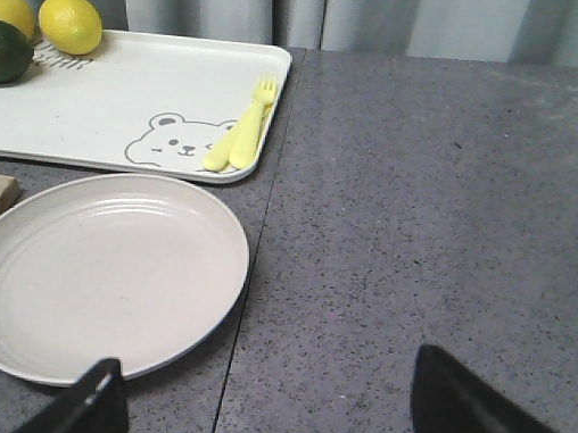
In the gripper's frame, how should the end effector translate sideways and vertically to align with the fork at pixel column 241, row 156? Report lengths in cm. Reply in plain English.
The sideways and vertical offset from the gripper's axis to the fork at pixel column 241, row 156 is 2.7 cm left and 3.6 cm down.
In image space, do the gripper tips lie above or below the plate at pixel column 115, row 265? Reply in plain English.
In the photo, the gripper tips are below the plate at pixel column 115, row 265.
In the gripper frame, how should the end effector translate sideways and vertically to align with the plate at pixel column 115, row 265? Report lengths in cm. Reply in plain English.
The alignment correction needed for the plate at pixel column 115, row 265 in the tool frame is 11.7 cm left and 9.5 cm down.
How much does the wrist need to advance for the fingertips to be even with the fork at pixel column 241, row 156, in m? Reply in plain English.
Along the gripper's pointing direction, the fork at pixel column 241, row 156 lies ahead of the fingertips by 0.406 m.
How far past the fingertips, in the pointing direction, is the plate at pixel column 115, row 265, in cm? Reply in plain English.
Along the tool axis, the plate at pixel column 115, row 265 sits beyond the tool tip by 29.0 cm.
